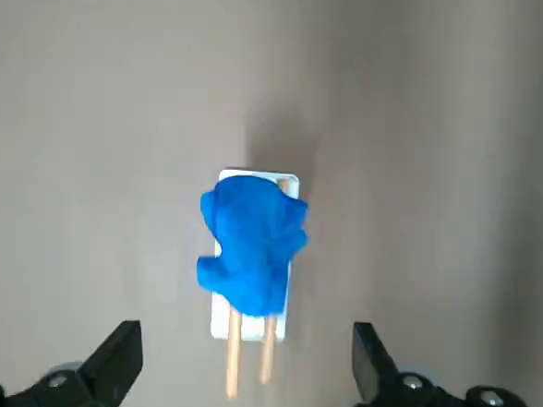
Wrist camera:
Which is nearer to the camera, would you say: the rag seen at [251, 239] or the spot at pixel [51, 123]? rag seen at [251, 239]
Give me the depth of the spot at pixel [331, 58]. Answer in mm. 475
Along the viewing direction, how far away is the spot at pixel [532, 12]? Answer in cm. 47.5
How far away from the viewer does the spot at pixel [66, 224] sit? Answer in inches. 19.4
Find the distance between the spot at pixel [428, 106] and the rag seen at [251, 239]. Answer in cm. 32.6
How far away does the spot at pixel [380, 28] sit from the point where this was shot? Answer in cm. 47.2
